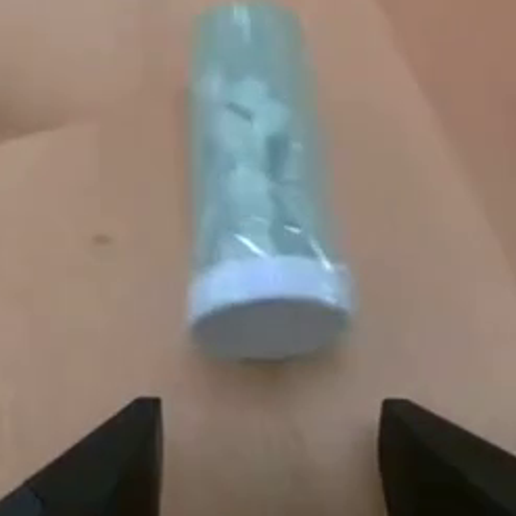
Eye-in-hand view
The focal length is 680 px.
Input: 6 centimetres of clearance, enough for the small bottle at 270,285? Yes or no?
Output: Yes
Input: How far back from the lens is the small bottle at 270,285? Say it as you would aloud.
Output: Ten centimetres
